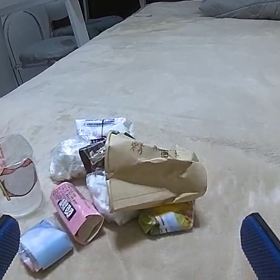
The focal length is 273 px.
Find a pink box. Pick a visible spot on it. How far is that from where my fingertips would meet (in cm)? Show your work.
Where the fingertips would meet: at (129, 218), depth ~ 12.9 cm
Pink box: at (74, 212), depth ~ 24.4 cm
Ahead = object depth - fingertip depth = 24.4 - 12.9 = 11.5 cm
Right of the fingertips ~ -4.9 cm
Down from the fingertips ~ 2.7 cm
Distance = sqrt(ahead**2 + right**2 + down**2) = sqrt(11.5**2 + (-4.9)**2 + 2.7**2) = 12.8 cm
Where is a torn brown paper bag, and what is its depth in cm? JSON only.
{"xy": [152, 172], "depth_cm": 22.1}
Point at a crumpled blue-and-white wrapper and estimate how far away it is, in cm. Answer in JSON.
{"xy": [44, 244], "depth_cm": 22.7}
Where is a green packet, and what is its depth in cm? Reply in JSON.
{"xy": [166, 220], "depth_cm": 23.5}
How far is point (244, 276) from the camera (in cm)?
19.1
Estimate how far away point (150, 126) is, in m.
0.39
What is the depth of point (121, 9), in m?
1.93
